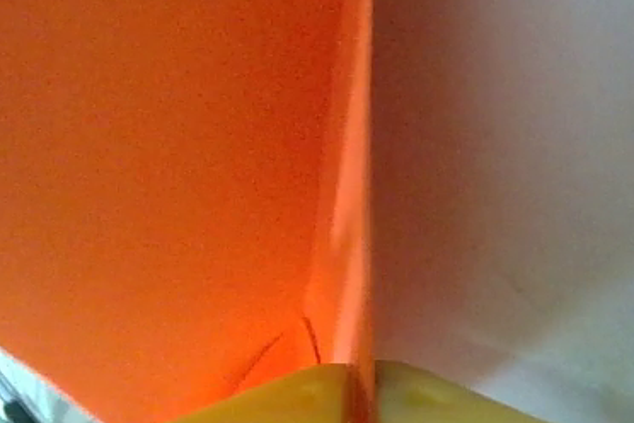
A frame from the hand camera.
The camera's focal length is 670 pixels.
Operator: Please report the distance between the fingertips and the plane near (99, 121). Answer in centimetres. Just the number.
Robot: 5.1
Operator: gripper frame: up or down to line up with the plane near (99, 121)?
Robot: up
